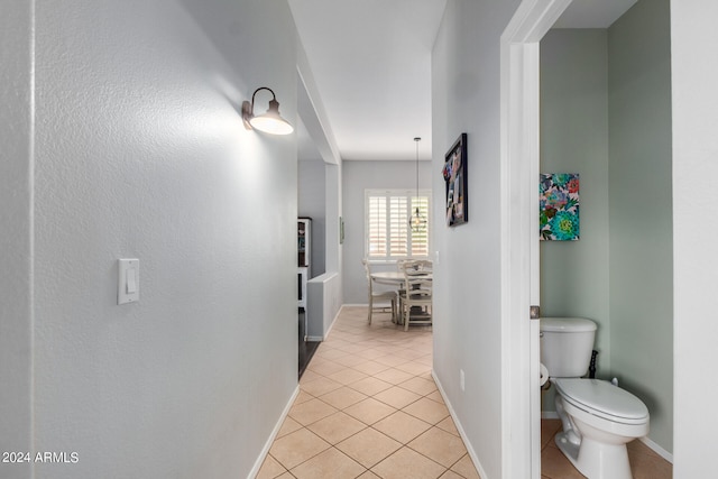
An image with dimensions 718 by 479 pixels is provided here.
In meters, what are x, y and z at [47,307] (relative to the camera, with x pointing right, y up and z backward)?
(-0.57, -0.12, -0.68)

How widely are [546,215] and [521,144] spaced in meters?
1.13

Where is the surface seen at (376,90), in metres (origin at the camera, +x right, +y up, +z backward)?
(0.19, 1.60, -4.02)

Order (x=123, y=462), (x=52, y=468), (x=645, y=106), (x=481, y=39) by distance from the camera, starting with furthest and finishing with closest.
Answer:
(x=645, y=106)
(x=481, y=39)
(x=123, y=462)
(x=52, y=468)

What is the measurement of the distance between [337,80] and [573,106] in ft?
7.24

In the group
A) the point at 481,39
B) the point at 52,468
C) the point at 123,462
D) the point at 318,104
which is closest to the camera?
the point at 52,468

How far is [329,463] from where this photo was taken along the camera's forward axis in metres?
2.03

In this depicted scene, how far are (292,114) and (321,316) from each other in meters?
2.68

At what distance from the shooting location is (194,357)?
1266 mm

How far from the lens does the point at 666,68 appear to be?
209 centimetres

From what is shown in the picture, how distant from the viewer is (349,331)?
520cm

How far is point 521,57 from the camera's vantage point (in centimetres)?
155

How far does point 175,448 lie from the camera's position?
1129mm

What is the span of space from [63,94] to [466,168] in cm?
189

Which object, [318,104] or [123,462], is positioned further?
[318,104]

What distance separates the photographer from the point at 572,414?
1.94 metres

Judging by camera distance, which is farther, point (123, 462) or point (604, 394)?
point (604, 394)

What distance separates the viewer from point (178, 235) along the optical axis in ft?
3.82

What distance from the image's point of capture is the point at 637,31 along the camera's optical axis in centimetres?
228

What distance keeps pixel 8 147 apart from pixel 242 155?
45.5 inches

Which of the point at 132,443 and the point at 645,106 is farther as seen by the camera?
the point at 645,106

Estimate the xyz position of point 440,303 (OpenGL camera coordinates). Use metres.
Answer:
(0.66, -0.52, -3.05)

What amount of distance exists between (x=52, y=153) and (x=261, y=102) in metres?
1.48
